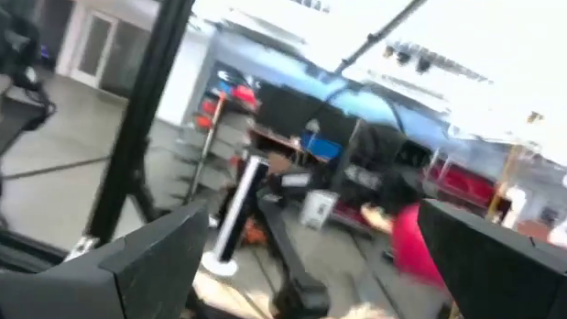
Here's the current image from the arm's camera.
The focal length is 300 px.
How far off is the point at (122, 168) from whoever took this picture?
[1] 447 millimetres
[2] 1371 millimetres
[3] 783 millimetres
Answer: 1
Compute the norm of the vector from the point at (561, 284) to the point at (122, 168).
[1] 1038 millimetres
[2] 490 millimetres
[3] 2202 millimetres
[4] 4669 millimetres
Answer: 2
Find the depth of the point at (392, 196).
[1] 219 millimetres
[2] 348 millimetres
Answer: 2
